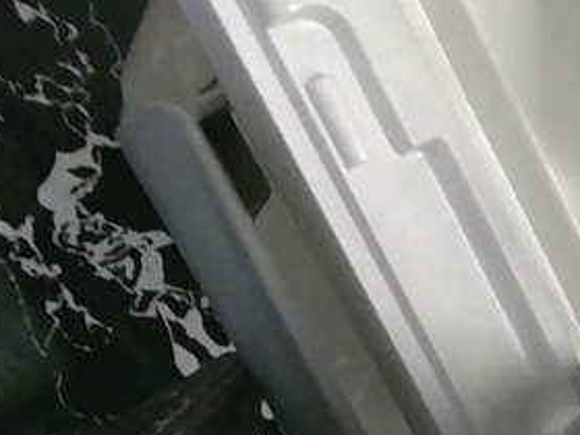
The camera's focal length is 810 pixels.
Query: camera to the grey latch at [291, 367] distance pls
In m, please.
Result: About 0.139 meters.
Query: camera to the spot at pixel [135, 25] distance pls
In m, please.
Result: About 0.287 meters.
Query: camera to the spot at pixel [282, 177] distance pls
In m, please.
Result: About 0.123 meters.
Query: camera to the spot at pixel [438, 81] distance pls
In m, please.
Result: About 0.127 meters.
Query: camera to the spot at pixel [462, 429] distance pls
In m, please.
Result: About 0.123 meters.
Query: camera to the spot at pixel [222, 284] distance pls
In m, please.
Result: About 0.145 meters.
